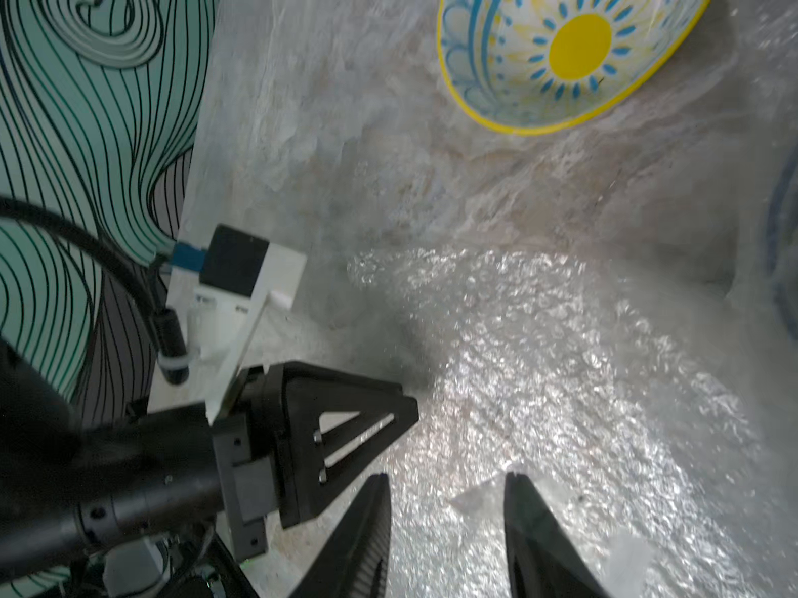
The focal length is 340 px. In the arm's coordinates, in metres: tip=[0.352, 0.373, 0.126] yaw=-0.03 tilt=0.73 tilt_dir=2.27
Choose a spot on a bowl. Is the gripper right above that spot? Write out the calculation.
Bowl: pixel (541, 64)
Where the gripper would land: (544, 407)
Error right in the picture ≈ 0.002 m
Error up in the picture ≈ 0.185 m
Picture right, in the arm's axes = (cos(yaw), sin(yaw)) = (cos(-0.03), sin(-0.03)) = (1.000, -0.030)
Picture up, in the arm's axes = (-sin(yaw), cos(yaw)) = (0.030, 1.000)
Move = error right × picture right + error up × picture up = 0.002 × (1.000, -0.030) + 0.185 × (0.030, 1.000) = (0.008, 0.185) m
New position = tip + move = (0.352, 0.373) + (0.008, 0.185) = (0.360, 0.558) m
Length of the move = √(0.008² + 0.185²) = 0.185 m
Lined up (within 0.02 m)? 0.185 ≥ 0.02, so no
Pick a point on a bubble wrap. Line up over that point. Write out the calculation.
Bubble wrap: pixel (564, 393)
Where the gripper would land: (544, 407)
Error right in the picture ≈ 0.012 m
Error up in the picture ≈ 0.009 m
Picture right, in the arm's axes = (cos(yaw), sin(yaw)) = (cos(-0.03), sin(-0.03)) = (1.000, -0.030)
Picture up, in the arm's axes = (-sin(yaw), cos(yaw)) = (0.030, 1.000)
Move = error right × picture right + error up × picture up = 0.012 × (1.000, -0.030) + 0.009 × (0.030, 1.000) = (0.012, 0.009) m
New position = tip + move = (0.352, 0.373) + (0.012, 0.009) = (0.364, 0.382) m
Length of the move = √(0.012² + 0.009²) = 0.015 m
Lined up before the move (within 0.02 m)? 0.015 < 0.02, so yes
